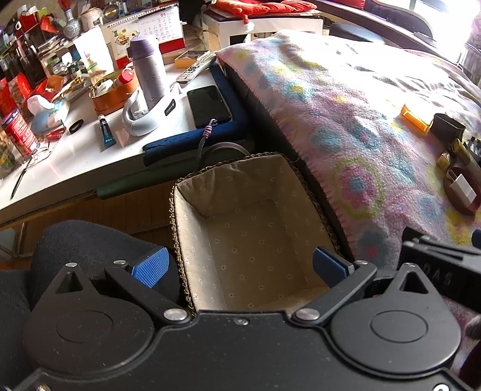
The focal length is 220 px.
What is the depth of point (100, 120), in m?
0.45
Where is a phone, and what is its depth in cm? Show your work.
Pixel: (209, 105)
Opposite edges: (191, 110), (224, 101)
Size in pixels = sqrt((224 - 191)**2 + (110 - 101)**2) = 34 px
Physical size ~ 7.2 cm
Depth = focal length * physical size / size in pixels = 220 * 7.2 / 34 = 46.6 cm
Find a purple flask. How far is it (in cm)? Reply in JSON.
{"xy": [149, 71], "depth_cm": 37.0}
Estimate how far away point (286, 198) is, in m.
0.34
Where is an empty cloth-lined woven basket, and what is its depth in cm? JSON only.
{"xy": [210, 186], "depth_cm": 33.9}
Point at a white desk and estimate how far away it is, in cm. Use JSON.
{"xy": [75, 156], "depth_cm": 40.6}
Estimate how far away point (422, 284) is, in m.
0.06
